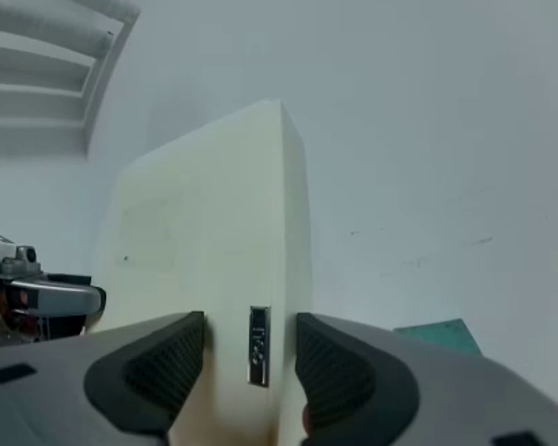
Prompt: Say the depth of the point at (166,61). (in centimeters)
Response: 46.4 centimeters

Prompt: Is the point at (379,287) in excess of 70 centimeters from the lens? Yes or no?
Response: No

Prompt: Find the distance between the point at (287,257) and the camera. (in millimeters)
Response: 111 millimeters

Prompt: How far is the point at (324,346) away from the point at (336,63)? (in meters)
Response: 0.487 meters

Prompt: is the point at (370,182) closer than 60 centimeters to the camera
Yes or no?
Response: Yes

